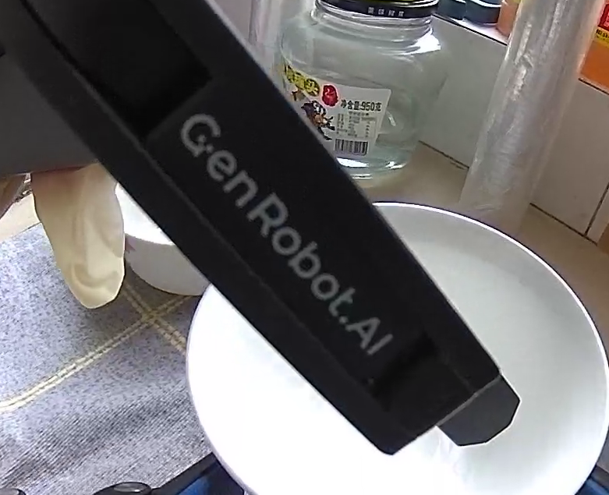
Q1. Say whether the spot at pixel (543, 49) sits closer to the lens than the white bowl at (548, 335) does. Return a boolean.
A1. false

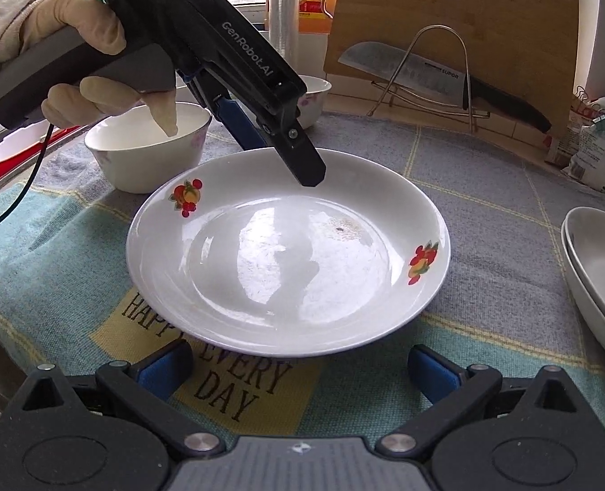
Q2. Say whether the spot at pixel (163, 84) sits closer to the lens than the cutting board at (451, 23) does. Return a boolean.
A2. true

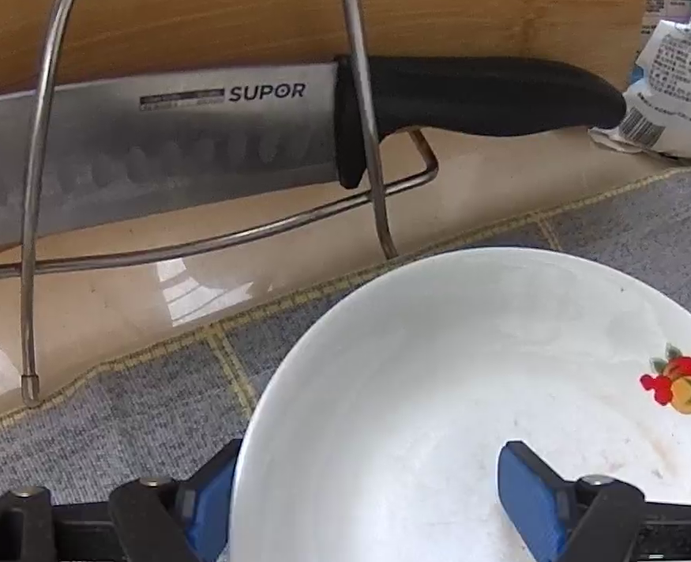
Q3. Say whether the grey checked cloth at (135, 405) sits closer to the lens than the white plate at (467, 414) does. Return a boolean.
A3. false

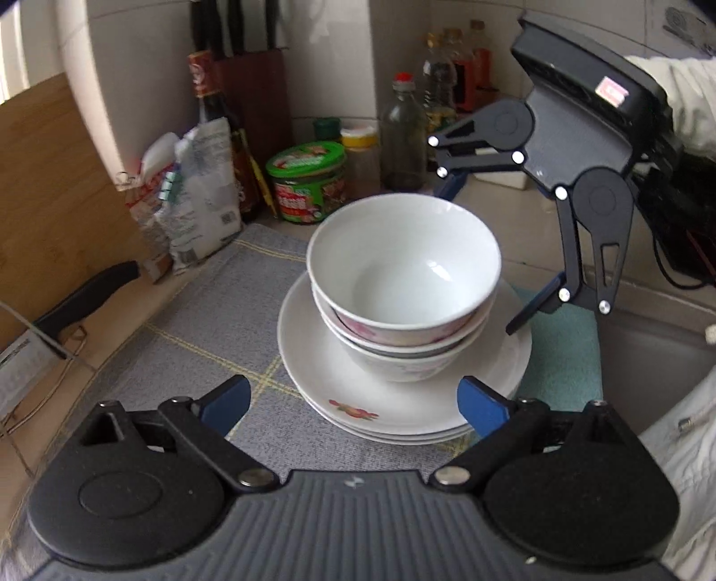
Q4. Say whether the spot at pixel (540, 459) sits closer to the lens than the clipped bag at (201, 196) does. Return a boolean.
A4. true

